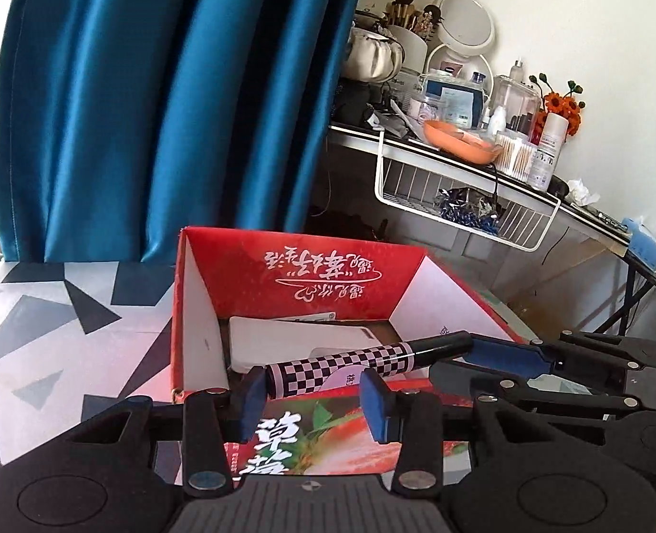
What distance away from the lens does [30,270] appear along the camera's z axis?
39.6cm

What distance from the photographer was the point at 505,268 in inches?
46.12

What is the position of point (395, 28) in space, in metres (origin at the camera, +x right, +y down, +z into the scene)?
(0.175, -0.605, 0.748)

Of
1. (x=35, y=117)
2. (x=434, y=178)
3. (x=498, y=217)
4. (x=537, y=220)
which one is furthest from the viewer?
(x=434, y=178)

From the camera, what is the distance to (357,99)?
0.539 metres

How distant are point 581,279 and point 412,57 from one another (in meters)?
1.103

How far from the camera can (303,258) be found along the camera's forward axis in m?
0.400

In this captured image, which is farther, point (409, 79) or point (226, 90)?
point (409, 79)

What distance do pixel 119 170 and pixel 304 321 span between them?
0.311 metres

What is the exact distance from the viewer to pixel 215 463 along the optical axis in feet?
0.203

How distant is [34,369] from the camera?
0.861 feet

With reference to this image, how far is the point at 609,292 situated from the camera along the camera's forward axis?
47.03 inches

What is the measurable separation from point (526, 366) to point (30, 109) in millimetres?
573

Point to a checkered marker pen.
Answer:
(356,362)

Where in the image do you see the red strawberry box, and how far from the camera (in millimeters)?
[305,260], 402 millimeters

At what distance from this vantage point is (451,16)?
78.0 cm

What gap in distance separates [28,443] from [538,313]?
133.9 centimetres

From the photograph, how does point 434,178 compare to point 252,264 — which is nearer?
point 252,264

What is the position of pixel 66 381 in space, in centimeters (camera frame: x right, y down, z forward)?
(-25.7, 11.0, 26.8)
